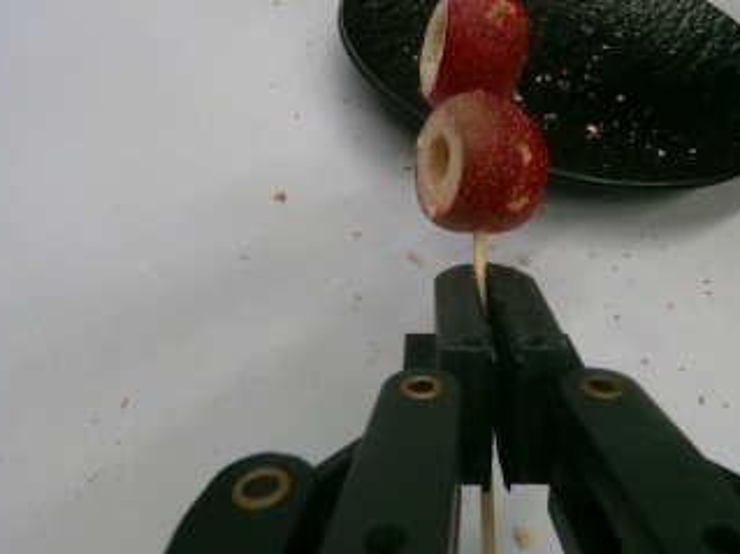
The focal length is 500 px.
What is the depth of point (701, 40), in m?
0.260
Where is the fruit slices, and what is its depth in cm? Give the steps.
Pixel: (481, 163)
Edge pixels: (481, 89), (481, 232)
Apparent span = 232 - 89 = 143 px
Actual span ≈ 2.5 cm
Distance from the camera = focal length * actual span / apparent span = 500 * 2.5 / 143 = 8.7 cm
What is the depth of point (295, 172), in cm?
18.9
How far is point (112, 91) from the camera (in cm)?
20.4
